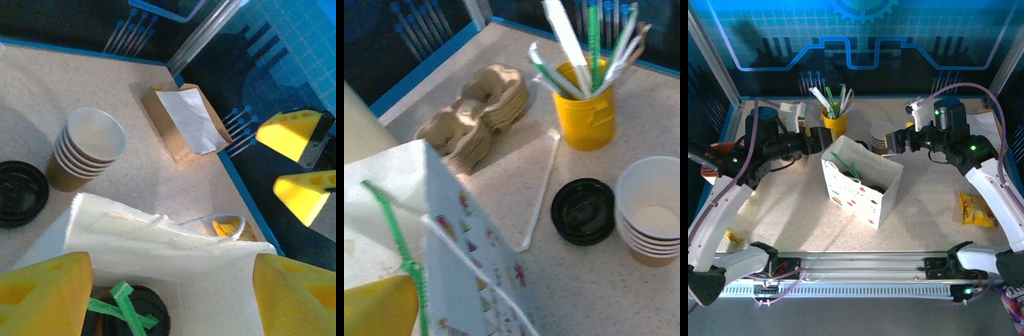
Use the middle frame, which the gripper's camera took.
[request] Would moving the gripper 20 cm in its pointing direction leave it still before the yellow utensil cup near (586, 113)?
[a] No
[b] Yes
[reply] [b]
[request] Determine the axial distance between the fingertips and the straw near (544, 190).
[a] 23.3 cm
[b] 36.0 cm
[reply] [b]
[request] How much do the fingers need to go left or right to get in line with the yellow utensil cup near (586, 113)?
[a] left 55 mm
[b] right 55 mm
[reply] [b]
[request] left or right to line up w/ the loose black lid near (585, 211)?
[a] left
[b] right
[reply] [b]
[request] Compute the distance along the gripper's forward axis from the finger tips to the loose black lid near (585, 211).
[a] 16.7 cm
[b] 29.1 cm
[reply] [b]
